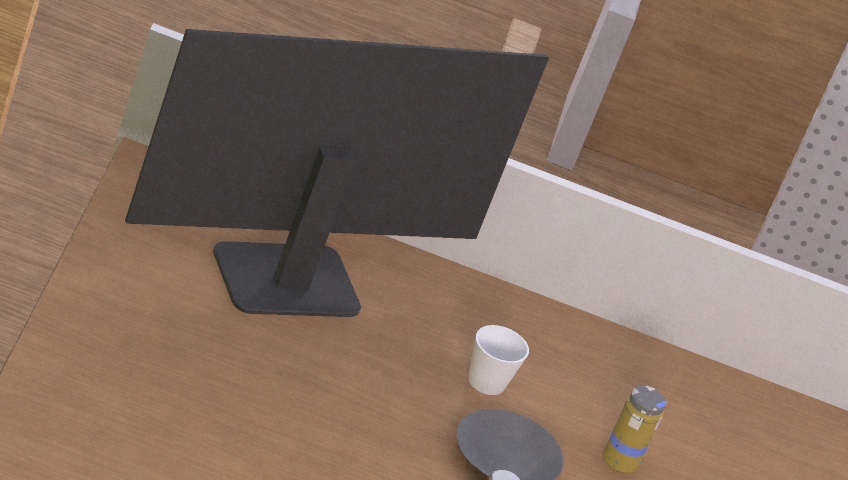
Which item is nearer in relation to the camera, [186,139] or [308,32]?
[186,139]

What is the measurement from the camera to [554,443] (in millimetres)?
5046

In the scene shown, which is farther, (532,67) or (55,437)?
(532,67)

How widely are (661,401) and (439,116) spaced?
0.564m

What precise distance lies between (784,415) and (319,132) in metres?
0.941

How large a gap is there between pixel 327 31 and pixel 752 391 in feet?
6.499

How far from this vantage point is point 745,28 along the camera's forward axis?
675.3cm

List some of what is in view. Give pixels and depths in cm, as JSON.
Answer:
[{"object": "plate", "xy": [509, 445], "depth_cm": 503.9}, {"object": "monitor", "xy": [327, 152], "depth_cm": 501.8}]

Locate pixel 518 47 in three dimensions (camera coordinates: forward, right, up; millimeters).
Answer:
(6407, 188, 382)

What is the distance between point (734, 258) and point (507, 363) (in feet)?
1.487

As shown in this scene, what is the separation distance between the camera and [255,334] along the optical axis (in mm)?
5069

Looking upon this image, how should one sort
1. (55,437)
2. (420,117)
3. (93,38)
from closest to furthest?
(55,437)
(420,117)
(93,38)

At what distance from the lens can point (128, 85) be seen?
6654 millimetres

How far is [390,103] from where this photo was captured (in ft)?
16.433

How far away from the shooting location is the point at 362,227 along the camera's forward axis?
5166mm

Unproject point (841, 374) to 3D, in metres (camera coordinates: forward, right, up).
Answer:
(5.352, 0.692, -0.223)

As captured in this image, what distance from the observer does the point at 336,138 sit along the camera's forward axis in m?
5.023

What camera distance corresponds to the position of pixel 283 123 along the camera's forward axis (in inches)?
195.67
